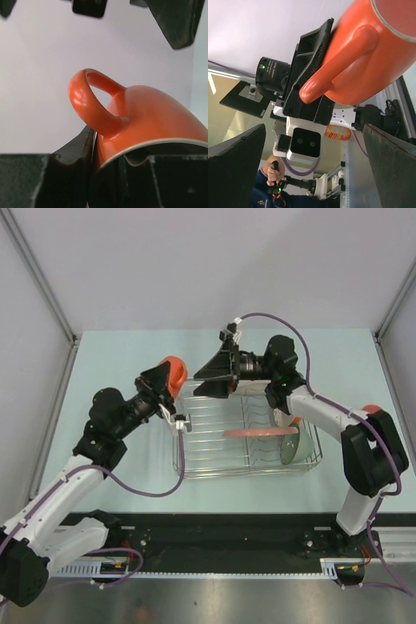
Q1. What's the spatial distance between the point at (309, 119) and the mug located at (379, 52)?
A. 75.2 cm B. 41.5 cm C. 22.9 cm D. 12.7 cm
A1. D.

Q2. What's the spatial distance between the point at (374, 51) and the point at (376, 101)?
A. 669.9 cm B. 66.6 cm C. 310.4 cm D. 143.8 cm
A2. B.

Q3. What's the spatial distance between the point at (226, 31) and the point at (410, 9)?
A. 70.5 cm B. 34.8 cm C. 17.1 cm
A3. A.

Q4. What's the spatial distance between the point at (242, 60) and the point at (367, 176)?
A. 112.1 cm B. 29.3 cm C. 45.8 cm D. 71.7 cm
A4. D.

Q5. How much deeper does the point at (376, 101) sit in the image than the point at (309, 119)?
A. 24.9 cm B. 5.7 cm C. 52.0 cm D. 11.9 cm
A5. C.

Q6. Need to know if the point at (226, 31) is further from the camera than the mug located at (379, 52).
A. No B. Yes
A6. B.

